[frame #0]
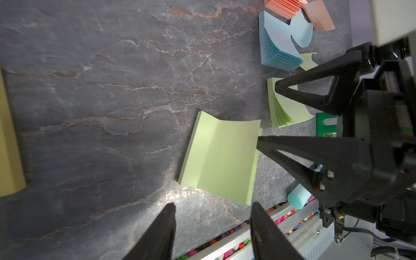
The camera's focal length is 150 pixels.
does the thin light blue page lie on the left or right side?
right

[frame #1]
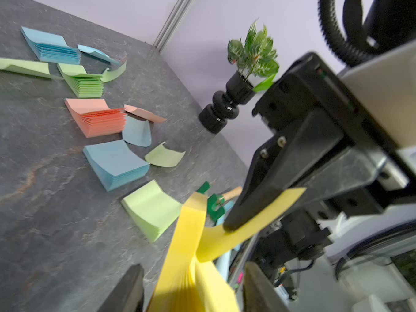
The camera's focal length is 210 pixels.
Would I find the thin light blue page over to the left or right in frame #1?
left

